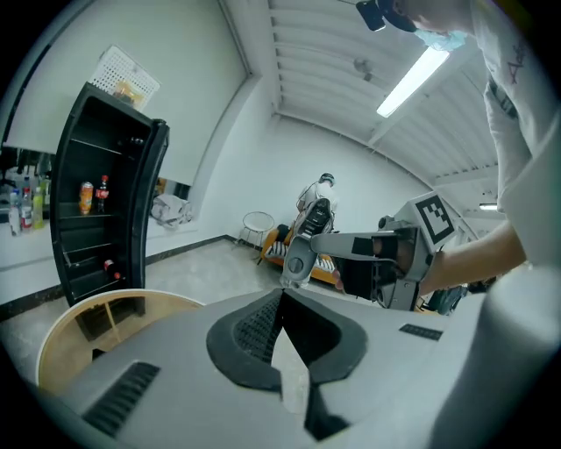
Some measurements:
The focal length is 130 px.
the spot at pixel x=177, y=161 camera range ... 105 centimetres
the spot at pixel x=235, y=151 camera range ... 166 centimetres
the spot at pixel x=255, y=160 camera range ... 236 centimetres
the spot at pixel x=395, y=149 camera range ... 206 centimetres
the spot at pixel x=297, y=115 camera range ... 219 centimetres
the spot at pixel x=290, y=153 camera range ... 234 centimetres
